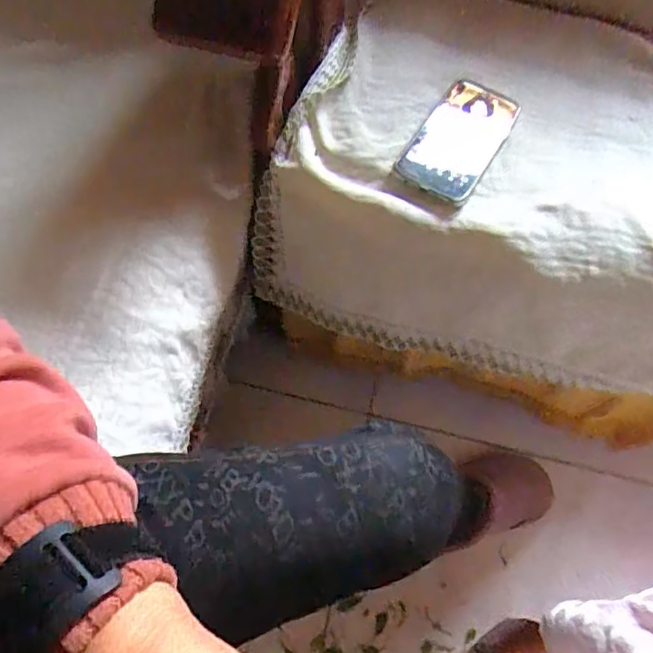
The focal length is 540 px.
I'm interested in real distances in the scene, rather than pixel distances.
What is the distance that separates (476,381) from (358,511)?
420 millimetres

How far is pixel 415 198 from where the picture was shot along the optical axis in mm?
533

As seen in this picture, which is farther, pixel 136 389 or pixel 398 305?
pixel 398 305

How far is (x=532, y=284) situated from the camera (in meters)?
0.542

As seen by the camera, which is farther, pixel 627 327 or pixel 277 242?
pixel 277 242

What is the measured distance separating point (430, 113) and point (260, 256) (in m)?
0.248

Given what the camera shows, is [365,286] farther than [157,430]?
Yes

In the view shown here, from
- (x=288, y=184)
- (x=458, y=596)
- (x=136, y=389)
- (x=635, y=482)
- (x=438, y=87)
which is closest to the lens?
(x=136, y=389)

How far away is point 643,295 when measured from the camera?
524 millimetres

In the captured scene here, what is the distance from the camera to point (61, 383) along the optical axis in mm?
274

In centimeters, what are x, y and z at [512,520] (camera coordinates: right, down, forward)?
(25.8, 26.9, 75.0)

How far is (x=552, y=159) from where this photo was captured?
1.826 feet

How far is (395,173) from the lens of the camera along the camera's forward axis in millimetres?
536

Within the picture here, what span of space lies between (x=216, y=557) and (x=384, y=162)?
0.401 metres

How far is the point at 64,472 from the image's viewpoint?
0.709 feet

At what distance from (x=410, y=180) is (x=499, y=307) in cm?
16.2

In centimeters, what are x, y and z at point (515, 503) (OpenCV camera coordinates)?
(26.3, 24.7, 75.4)

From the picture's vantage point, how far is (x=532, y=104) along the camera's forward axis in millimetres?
601

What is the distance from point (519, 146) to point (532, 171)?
0.117 ft

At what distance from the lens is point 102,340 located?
19.28 inches

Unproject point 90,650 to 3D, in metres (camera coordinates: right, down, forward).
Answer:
(-0.077, 0.106, 0.176)

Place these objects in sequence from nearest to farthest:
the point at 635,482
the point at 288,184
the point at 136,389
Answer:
the point at 136,389
the point at 288,184
the point at 635,482
